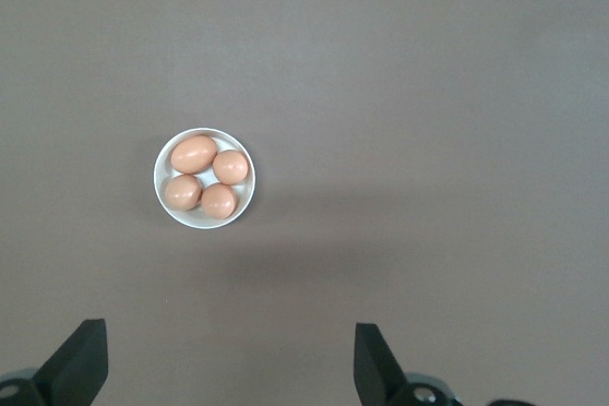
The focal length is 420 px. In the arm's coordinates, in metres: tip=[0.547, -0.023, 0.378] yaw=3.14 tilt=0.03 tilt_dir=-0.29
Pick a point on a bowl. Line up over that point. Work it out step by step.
Bowl: at (192, 217)
Spot straight below the gripper: (260, 193)
Error right in the picture ≈ -0.081 m
Error up in the picture ≈ -0.023 m
Picture right, in the arm's axes = (cos(yaw), sin(yaw)) = (cos(3.14), sin(3.14)) = (-1.000, 0.002)
Picture up, in the arm's axes = (-sin(yaw), cos(yaw)) = (-0.002, -1.000)
Move = error right · picture right + error up · picture up = -0.081 · (-1.000, 0.002) + (-0.023) · (-0.002, -1.000) = (0.081, 0.023) m
New position = tip + move = (0.547, -0.023) + (0.081, 0.023) = (0.628, 0.000) m
Length of the move = √(0.081² + 0.023²) = 0.084 m
Already lined up (within 0.02 m)? 0.084 ≥ 0.02, so no
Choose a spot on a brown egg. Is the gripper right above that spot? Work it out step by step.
Brown egg: at (192, 155)
Spot straight below the gripper: (260, 193)
Error right in the picture ≈ -0.078 m
Error up in the picture ≈ 0.052 m
Picture right, in the arm's axes = (cos(yaw), sin(yaw)) = (cos(3.14), sin(3.14)) = (-1.000, 0.002)
Picture up, in the arm's axes = (-sin(yaw), cos(yaw)) = (-0.002, -1.000)
Move = error right · picture right + error up · picture up = -0.078 · (-1.000, 0.002) + 0.052 · (-0.002, -1.000) = (0.078, -0.052) m
New position = tip + move = (0.547, -0.023) + (0.078, -0.052) = (0.625, -0.075) m
Length of the move = √(0.078² + (-0.052)²) = 0.094 m
Lined up (within 0.02 m)? 0.094 ≥ 0.02, so no
